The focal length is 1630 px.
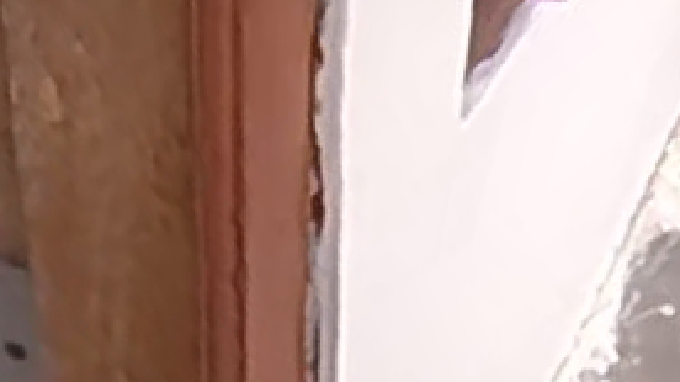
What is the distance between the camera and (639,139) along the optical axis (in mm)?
1065

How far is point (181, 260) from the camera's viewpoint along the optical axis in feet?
1.543

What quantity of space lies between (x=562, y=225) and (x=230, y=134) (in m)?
0.558

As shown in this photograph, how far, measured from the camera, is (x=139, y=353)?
50.0 cm

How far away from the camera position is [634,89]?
108.6 centimetres

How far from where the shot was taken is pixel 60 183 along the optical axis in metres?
0.470

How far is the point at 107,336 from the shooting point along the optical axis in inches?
19.67

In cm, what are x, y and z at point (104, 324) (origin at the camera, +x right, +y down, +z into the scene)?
(-7.0, 4.0, 49.7)

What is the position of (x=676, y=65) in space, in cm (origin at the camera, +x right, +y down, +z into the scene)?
(23.5, -8.8, 112.1)

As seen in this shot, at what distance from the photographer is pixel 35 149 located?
0.465 metres

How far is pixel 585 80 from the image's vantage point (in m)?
1.047

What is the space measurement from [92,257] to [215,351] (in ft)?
0.149

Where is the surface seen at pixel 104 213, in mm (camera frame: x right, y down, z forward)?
(-67, 6, 471)

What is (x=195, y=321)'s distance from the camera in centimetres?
48.4
